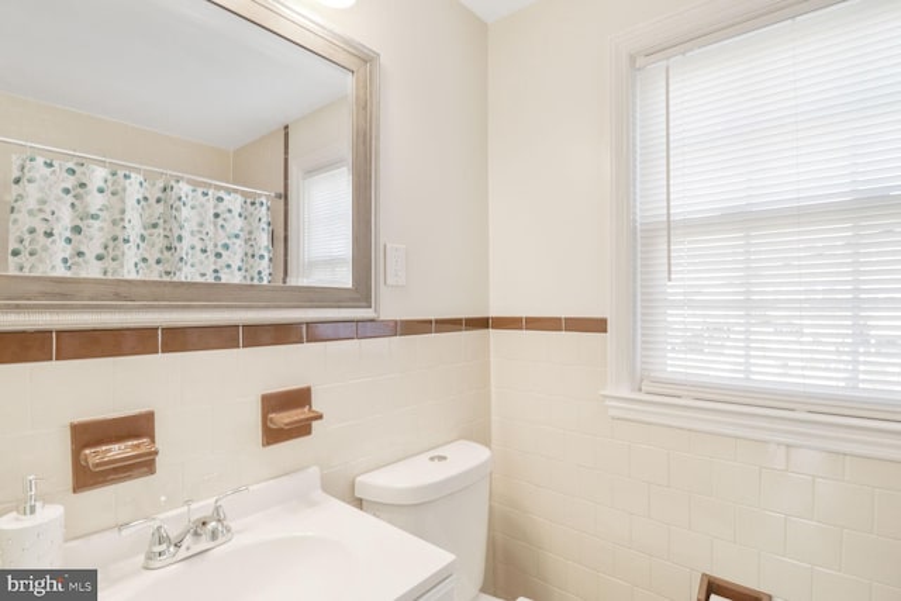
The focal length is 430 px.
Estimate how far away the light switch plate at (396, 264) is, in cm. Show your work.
Endpoints: (394, 243), (395, 286)
Real span ≈ 13.4 cm
Span in the image = sqrt((395 - 394)^2 + (286 - 243)^2) = 43 px
Depth = focal length * real span / span in the image = 430 * 13.4 / 43 = 134.0 cm
